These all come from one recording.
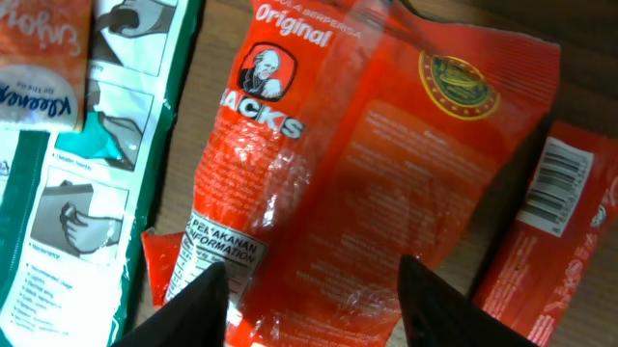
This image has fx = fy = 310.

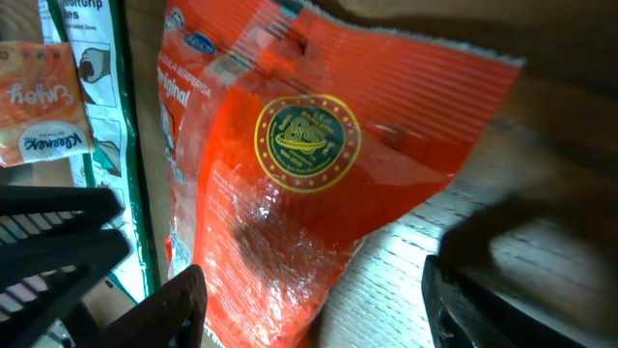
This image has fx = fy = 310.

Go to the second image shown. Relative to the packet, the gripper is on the right.
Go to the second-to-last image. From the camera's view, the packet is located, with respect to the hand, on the right.
